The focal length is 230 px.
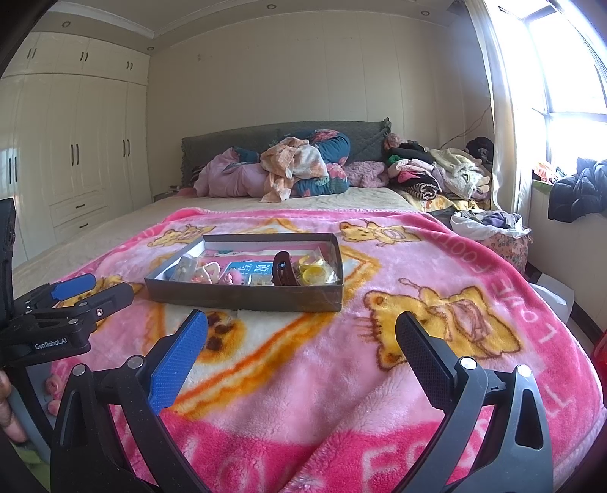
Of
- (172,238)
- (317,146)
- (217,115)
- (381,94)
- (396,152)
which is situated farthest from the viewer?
(217,115)

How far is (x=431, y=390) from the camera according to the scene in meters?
0.067

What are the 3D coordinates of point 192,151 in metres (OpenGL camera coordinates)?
(-1.161, 1.041, -2.149)

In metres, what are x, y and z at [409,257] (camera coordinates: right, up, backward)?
(0.220, -0.018, -0.439)

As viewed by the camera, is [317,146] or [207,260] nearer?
[207,260]

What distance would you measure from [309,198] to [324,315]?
1.038m

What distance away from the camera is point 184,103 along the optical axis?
84.93 inches

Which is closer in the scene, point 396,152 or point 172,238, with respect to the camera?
point 172,238

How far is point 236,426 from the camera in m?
0.147

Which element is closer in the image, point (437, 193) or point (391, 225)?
point (391, 225)

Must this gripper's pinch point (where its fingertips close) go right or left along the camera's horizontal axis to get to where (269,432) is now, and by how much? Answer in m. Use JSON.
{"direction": "left", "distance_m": 0.027}

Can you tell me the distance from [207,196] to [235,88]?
1444mm

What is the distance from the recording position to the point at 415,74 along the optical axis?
5.780 feet

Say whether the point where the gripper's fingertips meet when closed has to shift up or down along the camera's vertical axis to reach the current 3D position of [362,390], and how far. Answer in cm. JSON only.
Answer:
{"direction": "down", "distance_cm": 8.8}

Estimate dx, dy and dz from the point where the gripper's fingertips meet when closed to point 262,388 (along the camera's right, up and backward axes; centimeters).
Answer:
(-3.8, -9.4, -5.9)

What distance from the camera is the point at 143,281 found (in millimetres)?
371

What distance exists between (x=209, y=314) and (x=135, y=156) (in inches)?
120.36

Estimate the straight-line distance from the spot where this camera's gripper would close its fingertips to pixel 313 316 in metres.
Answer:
0.167

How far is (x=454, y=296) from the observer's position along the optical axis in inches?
11.75

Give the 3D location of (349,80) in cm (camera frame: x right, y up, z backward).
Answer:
(49.8, 173.7, -192.1)

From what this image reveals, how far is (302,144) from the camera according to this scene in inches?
52.49

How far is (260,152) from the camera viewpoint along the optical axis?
206.2cm

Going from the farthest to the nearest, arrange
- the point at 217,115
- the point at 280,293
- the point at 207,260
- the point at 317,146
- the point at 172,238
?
the point at 217,115 > the point at 317,146 > the point at 172,238 > the point at 207,260 > the point at 280,293

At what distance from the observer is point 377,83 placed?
6.195 ft

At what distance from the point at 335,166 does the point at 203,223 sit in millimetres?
867

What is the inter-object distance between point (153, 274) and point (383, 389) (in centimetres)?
36.3

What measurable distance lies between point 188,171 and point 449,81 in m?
3.092
